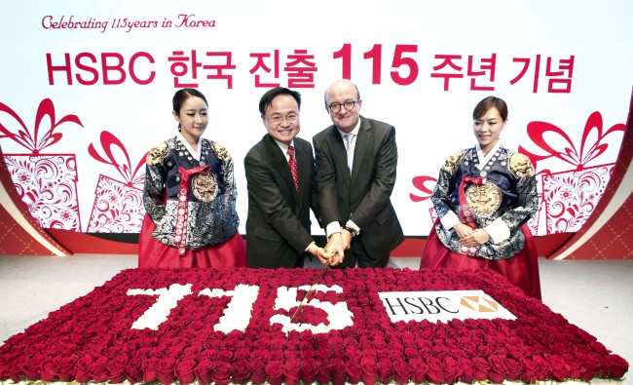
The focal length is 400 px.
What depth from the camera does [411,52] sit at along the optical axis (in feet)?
10.1

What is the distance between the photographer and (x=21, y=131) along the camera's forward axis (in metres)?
3.26

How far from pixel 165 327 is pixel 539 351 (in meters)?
1.06

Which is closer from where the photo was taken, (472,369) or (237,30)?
(472,369)

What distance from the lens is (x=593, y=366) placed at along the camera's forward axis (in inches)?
39.6

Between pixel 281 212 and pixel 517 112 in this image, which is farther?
pixel 517 112

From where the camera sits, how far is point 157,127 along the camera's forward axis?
321 cm

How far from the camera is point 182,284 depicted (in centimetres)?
148

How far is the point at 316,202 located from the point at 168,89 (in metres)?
1.81

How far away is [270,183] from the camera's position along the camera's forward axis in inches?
74.6

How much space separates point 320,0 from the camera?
9.90ft

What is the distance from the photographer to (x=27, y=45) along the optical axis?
3.13 meters

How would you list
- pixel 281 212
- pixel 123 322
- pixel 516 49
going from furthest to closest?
1. pixel 516 49
2. pixel 281 212
3. pixel 123 322

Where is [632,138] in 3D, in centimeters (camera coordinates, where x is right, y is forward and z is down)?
(249, 313, -42)

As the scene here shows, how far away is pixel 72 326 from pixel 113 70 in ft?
8.30

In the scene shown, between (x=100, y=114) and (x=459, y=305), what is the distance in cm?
309

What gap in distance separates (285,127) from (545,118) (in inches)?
93.2

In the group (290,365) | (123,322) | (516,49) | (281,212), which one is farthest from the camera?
(516,49)

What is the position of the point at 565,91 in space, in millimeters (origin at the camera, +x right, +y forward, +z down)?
(1945, 3104, -792)

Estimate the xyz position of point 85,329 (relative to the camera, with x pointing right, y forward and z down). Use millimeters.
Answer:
(-685, 1176, 407)

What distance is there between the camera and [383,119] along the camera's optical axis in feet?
10.5

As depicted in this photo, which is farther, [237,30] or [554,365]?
[237,30]

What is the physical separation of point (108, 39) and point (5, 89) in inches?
38.0
